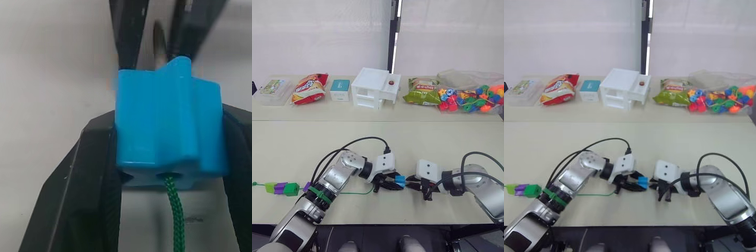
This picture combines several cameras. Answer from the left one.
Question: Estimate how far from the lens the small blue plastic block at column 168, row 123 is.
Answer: 78 millimeters.

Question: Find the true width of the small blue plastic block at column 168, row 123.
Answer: 29 millimeters.

